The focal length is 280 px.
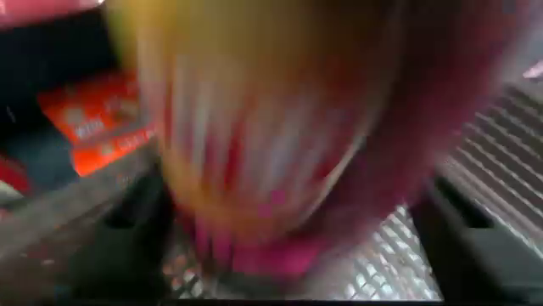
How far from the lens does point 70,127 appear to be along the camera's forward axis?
1.521ft

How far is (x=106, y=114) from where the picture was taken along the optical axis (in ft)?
1.589

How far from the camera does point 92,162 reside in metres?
0.479

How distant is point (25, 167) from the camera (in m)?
0.440

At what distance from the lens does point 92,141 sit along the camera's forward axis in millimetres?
481

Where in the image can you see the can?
[280,145]
